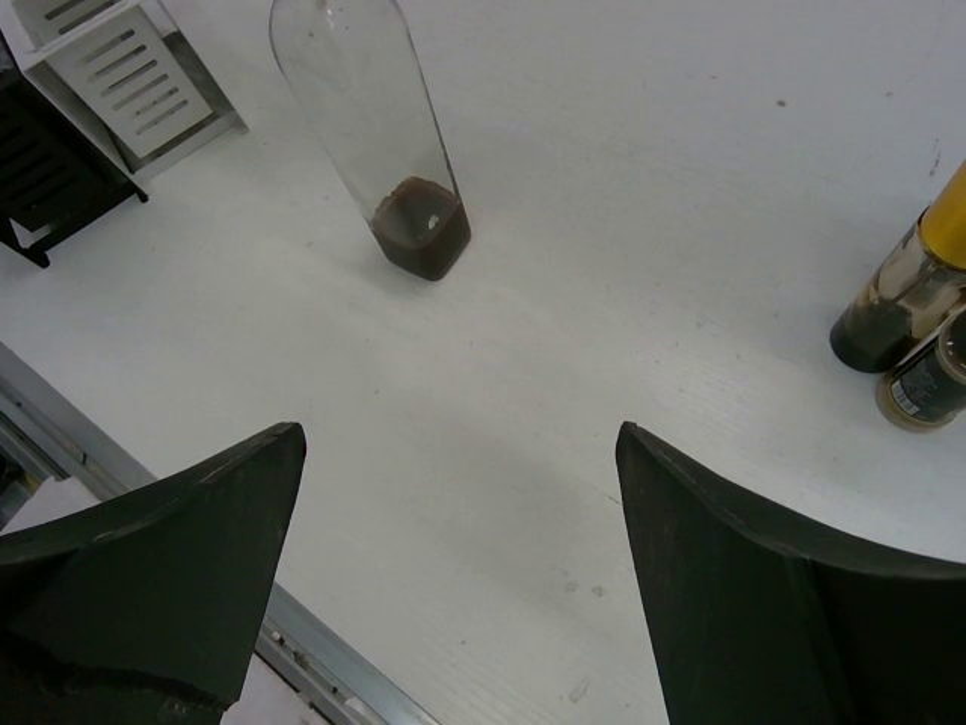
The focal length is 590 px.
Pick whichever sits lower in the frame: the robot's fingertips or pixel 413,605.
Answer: pixel 413,605
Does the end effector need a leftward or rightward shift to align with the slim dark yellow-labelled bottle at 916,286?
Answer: right
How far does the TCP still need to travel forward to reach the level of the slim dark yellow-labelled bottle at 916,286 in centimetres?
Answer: 12.7
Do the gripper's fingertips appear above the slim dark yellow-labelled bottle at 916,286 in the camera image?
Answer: no
